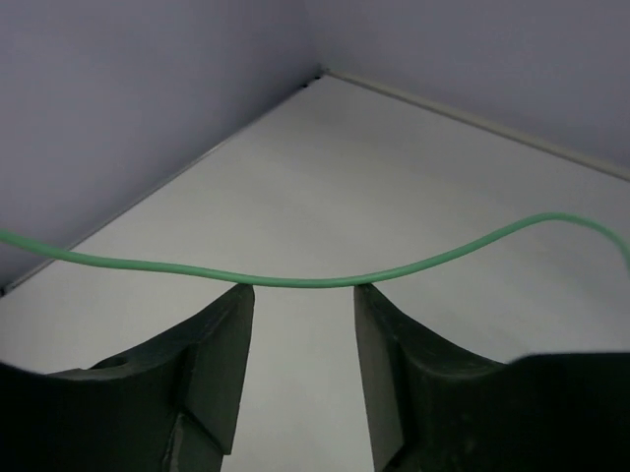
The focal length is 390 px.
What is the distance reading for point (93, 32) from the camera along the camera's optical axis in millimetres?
523

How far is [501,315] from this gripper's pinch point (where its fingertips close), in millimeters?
241

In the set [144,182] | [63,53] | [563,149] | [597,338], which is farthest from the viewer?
[144,182]

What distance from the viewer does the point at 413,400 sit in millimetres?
60

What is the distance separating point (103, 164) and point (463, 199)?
537 mm

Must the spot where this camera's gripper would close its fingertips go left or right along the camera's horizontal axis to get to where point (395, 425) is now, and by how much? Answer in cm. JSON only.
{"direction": "right", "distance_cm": 2.1}

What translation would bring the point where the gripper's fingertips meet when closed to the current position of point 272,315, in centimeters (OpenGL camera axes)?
(-4.0, -5.8, -24.5)

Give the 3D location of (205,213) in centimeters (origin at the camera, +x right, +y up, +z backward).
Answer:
(-15.4, 3.5, -53.6)

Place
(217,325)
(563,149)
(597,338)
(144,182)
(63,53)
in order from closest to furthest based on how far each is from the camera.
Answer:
1. (217,325)
2. (597,338)
3. (563,149)
4. (63,53)
5. (144,182)

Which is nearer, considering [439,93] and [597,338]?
[597,338]

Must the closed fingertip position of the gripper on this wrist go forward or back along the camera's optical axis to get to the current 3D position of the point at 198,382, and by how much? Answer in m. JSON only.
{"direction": "back", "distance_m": 0.067}

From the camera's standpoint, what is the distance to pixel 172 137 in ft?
2.141

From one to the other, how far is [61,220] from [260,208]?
35.0 centimetres

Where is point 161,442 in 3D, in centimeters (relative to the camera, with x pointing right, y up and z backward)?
(-2.6, -3.4, -6.4)

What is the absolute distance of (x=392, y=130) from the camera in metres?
0.537

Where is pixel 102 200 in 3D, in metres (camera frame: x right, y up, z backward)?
(-0.352, 0.064, -0.636)

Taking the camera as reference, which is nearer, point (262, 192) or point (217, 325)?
point (217, 325)

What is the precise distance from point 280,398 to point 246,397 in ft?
0.106

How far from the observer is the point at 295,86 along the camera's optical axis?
73.8cm

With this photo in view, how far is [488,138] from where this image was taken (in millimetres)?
469

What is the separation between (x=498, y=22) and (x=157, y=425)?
1.601 ft

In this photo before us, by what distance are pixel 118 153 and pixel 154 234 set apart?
175 mm

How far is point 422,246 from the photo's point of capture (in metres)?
0.394

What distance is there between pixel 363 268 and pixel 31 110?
501 millimetres

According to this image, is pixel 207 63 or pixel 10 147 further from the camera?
pixel 207 63

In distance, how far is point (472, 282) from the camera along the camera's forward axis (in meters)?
0.351

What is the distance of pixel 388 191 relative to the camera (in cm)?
46.0
